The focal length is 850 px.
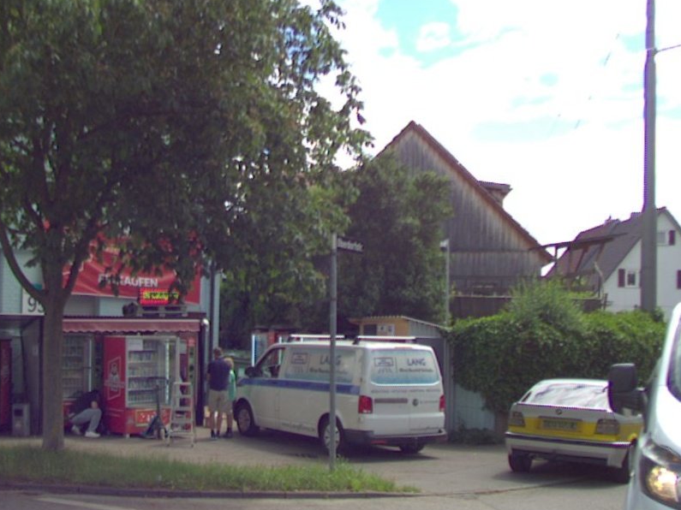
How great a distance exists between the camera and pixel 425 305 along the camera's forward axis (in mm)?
18979

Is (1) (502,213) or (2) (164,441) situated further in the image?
(1) (502,213)

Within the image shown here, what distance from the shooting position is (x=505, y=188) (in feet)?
101

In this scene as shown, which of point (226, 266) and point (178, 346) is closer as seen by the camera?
point (226, 266)

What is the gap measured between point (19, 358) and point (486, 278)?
13920mm

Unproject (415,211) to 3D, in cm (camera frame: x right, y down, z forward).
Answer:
(157, -90, 1936)

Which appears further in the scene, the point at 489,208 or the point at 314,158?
the point at 489,208

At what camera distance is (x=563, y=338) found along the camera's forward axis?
56.6 ft

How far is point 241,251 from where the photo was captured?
1074 centimetres

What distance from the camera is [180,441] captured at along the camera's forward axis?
53.0ft

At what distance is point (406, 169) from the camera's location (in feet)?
66.2

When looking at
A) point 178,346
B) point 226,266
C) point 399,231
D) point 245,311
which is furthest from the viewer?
point 245,311

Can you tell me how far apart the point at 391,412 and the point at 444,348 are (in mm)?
3770

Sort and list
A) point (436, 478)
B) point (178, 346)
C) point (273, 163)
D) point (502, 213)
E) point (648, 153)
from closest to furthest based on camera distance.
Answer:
point (273, 163) < point (436, 478) < point (178, 346) < point (648, 153) < point (502, 213)

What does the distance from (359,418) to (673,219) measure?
157 feet

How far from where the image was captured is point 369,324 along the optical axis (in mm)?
18482

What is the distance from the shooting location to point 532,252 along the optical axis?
91.9ft

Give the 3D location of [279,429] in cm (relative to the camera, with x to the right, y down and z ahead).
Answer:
(-111, 317, 1589)

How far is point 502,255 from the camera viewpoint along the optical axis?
28003mm

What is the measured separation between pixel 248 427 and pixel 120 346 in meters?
2.98

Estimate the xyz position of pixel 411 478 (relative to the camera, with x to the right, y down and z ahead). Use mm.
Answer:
(993, 3067, 12192)

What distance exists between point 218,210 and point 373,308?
288 inches

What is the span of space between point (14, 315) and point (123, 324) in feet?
8.07
